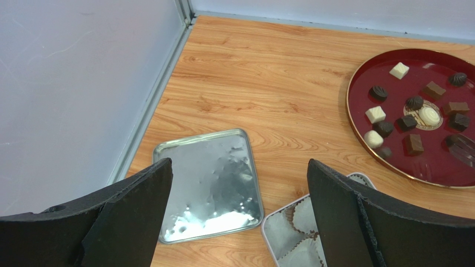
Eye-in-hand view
The along-axis distance from the fingertips to the flat silver tin lid @ (209, 184) works out to 13.1 centimetres.
The along-axis distance from the fingertips to the round dark-red plate @ (440, 161) works out to 15.8 centimetres.
Relative to my fingers, the round dark-red plate @ (440, 161) is on my right.
Horizontally, the flat silver tin lid @ (209, 184) is offset from the gripper to the left.
